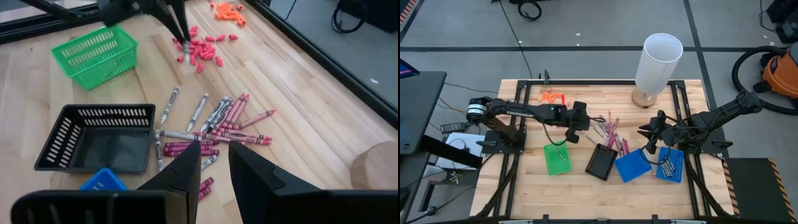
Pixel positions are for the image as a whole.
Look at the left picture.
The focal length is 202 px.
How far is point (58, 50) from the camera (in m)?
0.423
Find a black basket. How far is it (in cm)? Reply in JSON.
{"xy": [99, 138], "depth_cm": 35.5}
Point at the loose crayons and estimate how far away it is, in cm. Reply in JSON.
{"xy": [211, 127], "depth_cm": 36.1}
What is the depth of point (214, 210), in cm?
28.6
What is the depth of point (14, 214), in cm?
3.6
